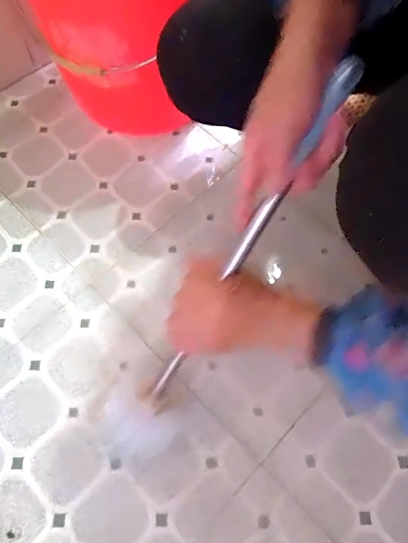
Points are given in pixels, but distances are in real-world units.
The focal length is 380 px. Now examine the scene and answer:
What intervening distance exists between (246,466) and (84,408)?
7.44 inches

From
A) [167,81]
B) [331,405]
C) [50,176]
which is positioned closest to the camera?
[167,81]

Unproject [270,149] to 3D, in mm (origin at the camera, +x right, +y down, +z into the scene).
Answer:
(51, -94, 296)

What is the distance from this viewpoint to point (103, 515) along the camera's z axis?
0.39 meters

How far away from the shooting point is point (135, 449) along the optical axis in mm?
420

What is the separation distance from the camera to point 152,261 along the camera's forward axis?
513 millimetres

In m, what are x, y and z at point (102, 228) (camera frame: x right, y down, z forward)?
(-0.139, -0.059, 0.526)

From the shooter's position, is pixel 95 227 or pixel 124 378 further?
pixel 95 227

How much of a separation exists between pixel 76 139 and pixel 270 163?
0.39m

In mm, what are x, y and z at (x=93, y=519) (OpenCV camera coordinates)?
(-112, 252, 389)

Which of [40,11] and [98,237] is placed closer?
[40,11]

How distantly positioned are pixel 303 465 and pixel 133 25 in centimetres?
50.9

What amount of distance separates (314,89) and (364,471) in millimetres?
386

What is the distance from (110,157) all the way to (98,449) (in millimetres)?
396

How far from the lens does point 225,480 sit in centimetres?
40.8

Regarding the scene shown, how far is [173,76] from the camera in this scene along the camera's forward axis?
0.39m

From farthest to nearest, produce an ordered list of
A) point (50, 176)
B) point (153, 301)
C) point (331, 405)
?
point (50, 176), point (153, 301), point (331, 405)

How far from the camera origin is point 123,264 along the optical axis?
0.51 metres

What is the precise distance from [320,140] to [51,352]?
1.215ft

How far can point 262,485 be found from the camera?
40.8cm

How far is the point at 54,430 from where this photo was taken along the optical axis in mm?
420

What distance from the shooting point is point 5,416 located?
42.2 cm

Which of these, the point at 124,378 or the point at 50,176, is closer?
the point at 124,378
